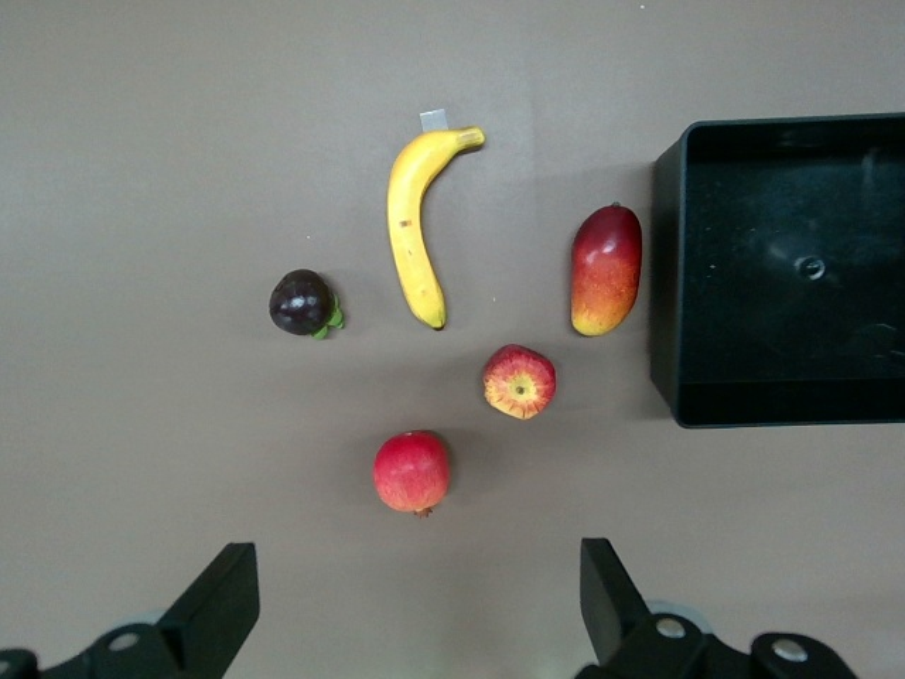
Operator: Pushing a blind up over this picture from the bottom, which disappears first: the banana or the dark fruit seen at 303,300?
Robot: the dark fruit
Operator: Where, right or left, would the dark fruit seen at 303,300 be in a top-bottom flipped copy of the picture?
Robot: left
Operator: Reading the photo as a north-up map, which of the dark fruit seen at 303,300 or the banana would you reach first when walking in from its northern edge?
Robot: the banana
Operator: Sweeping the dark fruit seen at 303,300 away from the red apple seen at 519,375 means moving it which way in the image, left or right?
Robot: left
